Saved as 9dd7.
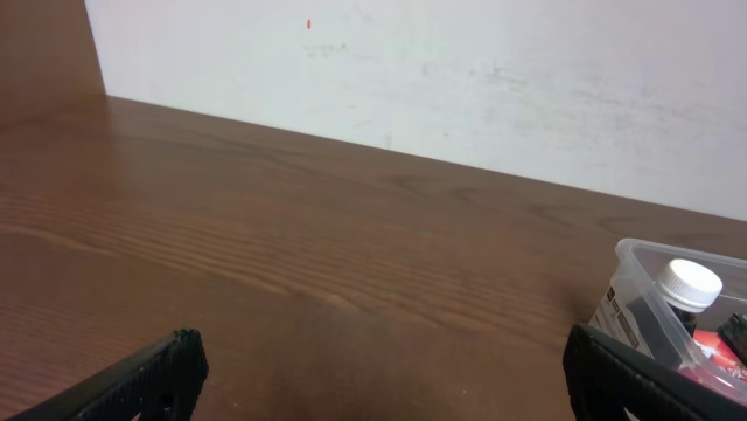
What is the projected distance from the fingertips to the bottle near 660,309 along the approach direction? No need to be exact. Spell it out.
eleven centimetres
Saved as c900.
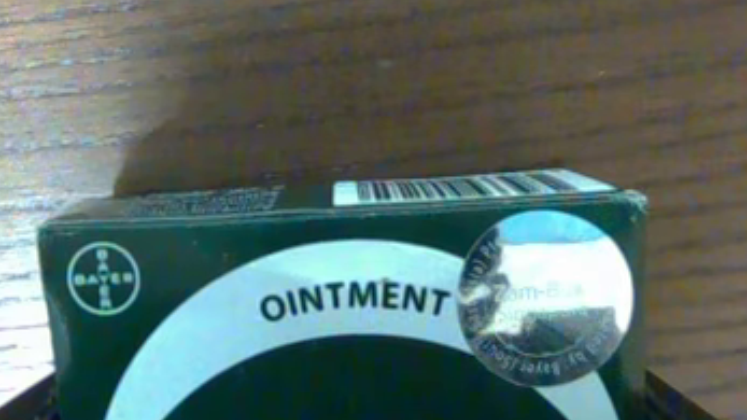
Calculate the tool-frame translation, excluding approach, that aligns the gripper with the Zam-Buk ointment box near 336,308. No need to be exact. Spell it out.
zero centimetres left; three centimetres up
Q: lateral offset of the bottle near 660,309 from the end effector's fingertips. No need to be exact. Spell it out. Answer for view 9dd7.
eighteen centimetres right
